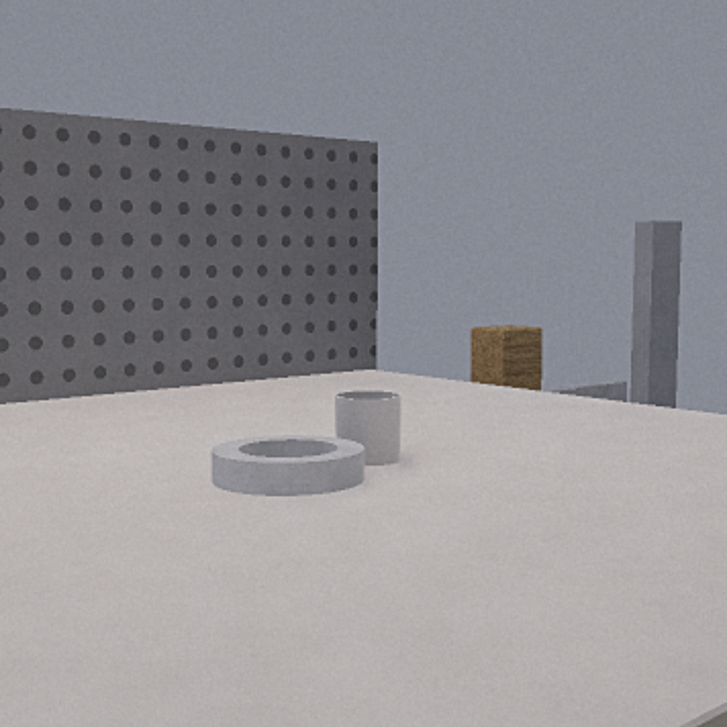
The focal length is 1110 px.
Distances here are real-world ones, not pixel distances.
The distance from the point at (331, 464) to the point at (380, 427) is 10.5 centimeters.
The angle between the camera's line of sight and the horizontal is 6 degrees.
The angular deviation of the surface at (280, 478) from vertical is 0 degrees.
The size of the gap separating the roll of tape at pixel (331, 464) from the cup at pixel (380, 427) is 1.4 centimeters.
